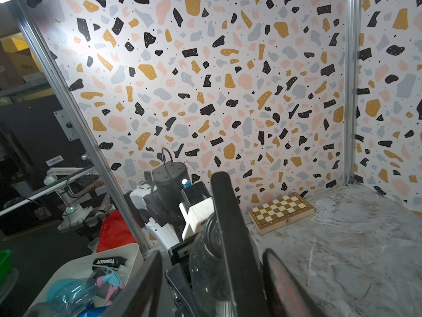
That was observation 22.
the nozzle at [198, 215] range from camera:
20 centimetres.
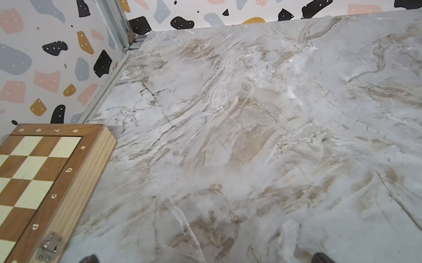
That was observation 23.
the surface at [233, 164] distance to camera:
21 centimetres.
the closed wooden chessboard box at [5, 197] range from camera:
19 centimetres.
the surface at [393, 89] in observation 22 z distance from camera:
59 centimetres.
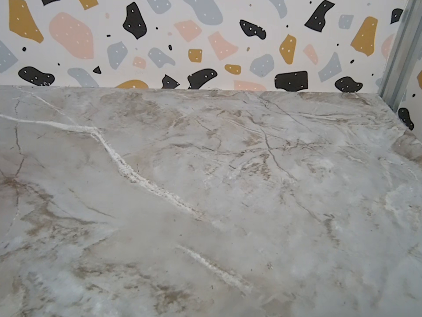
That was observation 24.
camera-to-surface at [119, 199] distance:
28 centimetres.
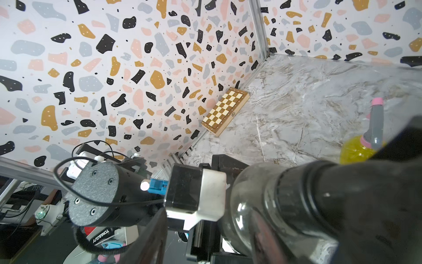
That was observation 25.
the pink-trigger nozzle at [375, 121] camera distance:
28 centimetres.
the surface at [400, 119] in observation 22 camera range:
59 centimetres.
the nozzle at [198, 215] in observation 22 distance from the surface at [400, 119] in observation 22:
78 centimetres.
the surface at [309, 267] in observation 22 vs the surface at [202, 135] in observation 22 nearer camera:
The surface at [309, 267] in observation 22.
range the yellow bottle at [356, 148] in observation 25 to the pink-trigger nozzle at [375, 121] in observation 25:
8 centimetres.
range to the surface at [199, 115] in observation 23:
27 centimetres.
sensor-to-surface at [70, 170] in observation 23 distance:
20 centimetres.
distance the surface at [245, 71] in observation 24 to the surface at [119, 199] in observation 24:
29 centimetres.
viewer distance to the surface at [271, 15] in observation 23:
40 centimetres.
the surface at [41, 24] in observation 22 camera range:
52 centimetres.
